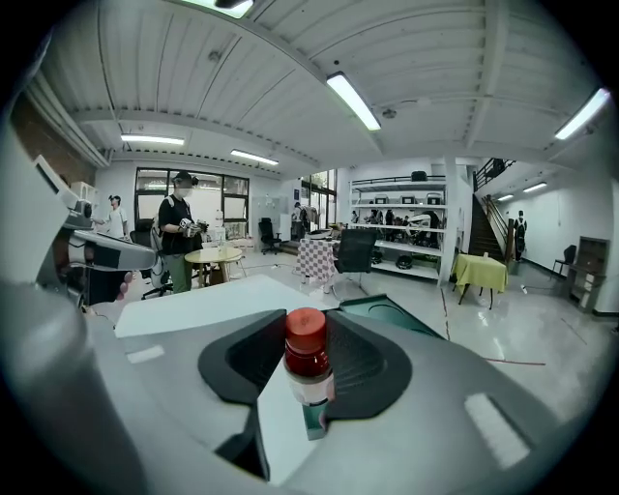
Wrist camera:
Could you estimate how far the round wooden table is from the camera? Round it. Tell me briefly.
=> 4 ft, roughly.
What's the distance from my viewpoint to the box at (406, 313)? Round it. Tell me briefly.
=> Roughly 1 ft.
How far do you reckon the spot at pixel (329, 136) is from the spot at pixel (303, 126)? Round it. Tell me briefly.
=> approx 2 ft
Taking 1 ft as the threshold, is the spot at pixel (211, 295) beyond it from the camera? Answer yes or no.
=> yes
